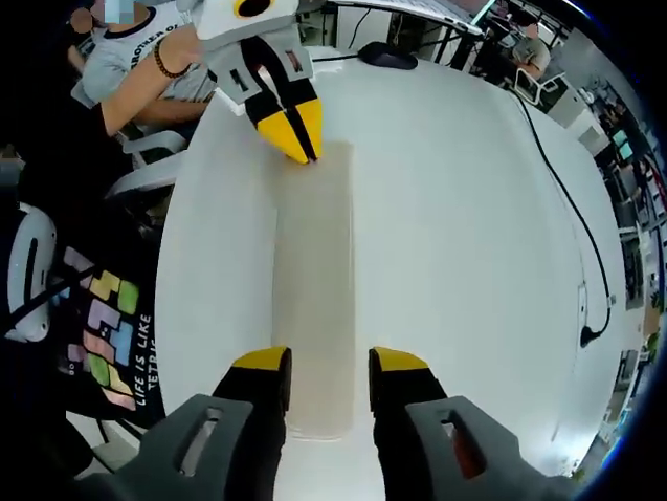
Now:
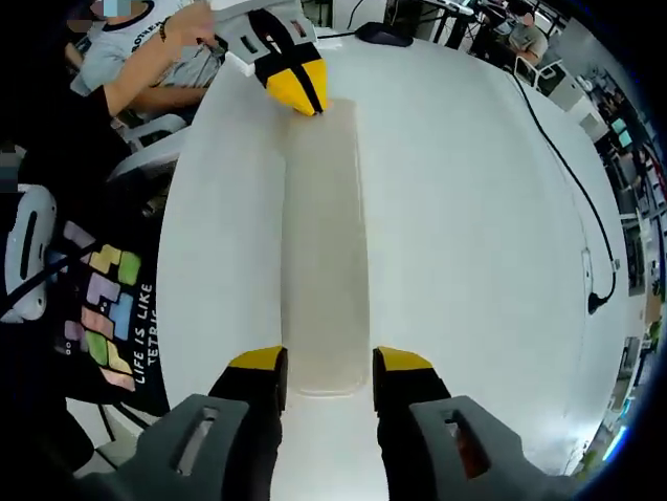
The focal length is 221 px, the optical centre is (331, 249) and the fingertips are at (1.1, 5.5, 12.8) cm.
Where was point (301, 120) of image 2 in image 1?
[293, 166]
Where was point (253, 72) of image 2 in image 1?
[244, 112]
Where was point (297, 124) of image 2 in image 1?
[290, 170]
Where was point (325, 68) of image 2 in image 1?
[320, 109]
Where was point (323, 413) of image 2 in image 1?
[316, 454]
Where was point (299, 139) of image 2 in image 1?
[292, 187]
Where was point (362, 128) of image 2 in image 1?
[359, 174]
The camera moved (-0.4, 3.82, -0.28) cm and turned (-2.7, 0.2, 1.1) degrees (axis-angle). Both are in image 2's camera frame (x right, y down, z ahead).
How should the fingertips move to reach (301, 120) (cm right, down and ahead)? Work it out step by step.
Match in image 1: (293, 166)
Lens distortion: too large to triangulate
Depth ≈ 16.2 cm
Right of the camera ≈ -2.5 cm
Down from the camera ≈ -10.9 cm
Offset = (right, down, depth) - fingertips = (-2.5, -10.9, 16.2) - (1.1, 5.5, 12.8) = (-3.6, -16.4, 3.4) cm
Would closing now pinch that exact spot? no
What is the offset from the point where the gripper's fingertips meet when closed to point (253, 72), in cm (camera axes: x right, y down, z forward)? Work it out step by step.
Match in image 1: (244, 112)
Lens distortion: too large to triangulate
Depth ≈ 13.3 cm
Right of the camera ≈ -6.5 cm
Down from the camera ≈ -14.9 cm
Offset = (right, down, depth) - fingertips = (-6.5, -14.9, 13.3) - (1.1, 5.5, 12.8) = (-7.6, -20.4, 0.5) cm
Would closing now pinch that exact spot? no
